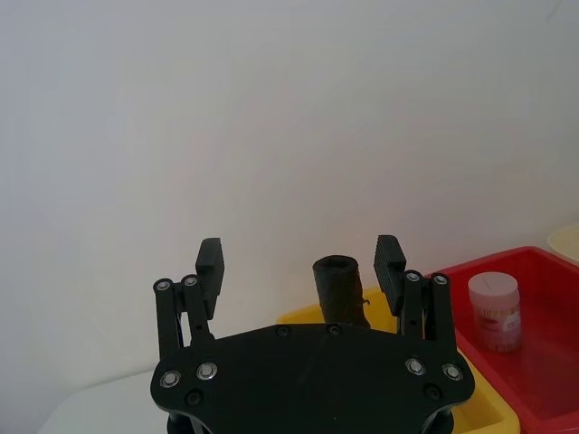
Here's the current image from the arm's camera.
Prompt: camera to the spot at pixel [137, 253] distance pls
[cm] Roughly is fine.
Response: 46 cm

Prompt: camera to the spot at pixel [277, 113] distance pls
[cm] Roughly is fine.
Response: 44 cm

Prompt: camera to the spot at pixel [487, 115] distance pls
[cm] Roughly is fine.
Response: 50 cm

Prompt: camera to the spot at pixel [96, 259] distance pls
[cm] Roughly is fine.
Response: 46 cm

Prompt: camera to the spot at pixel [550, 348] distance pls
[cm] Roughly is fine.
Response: 41 cm

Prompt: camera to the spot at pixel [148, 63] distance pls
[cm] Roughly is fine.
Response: 40 cm

